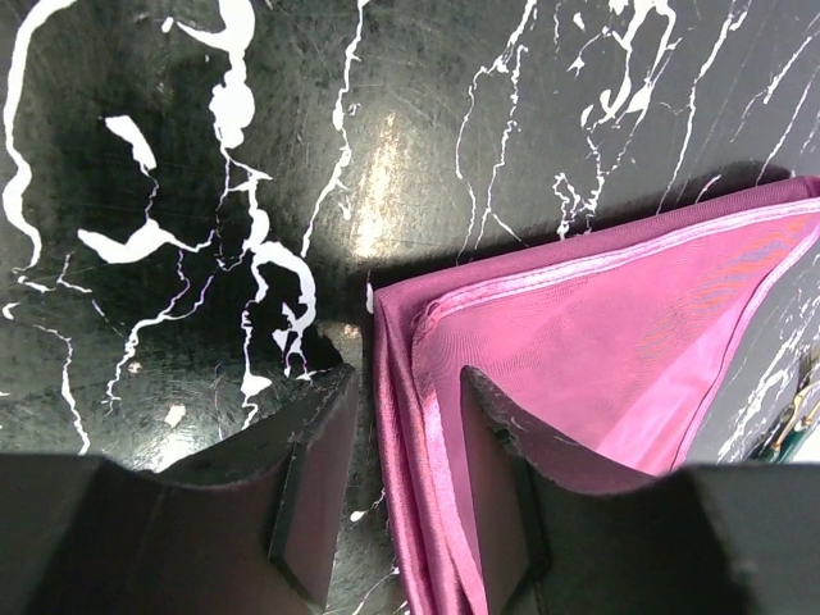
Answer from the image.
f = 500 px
By how much should the gripper move forward to bring its tips level with the cloth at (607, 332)? Report lengths in cm. Digits only. Answer: 4.8
Give the horizontal offset in the image from the fingertips to the cloth. Report lengths in cm. Digits only. Use signs: + is left. Answer: -8.4
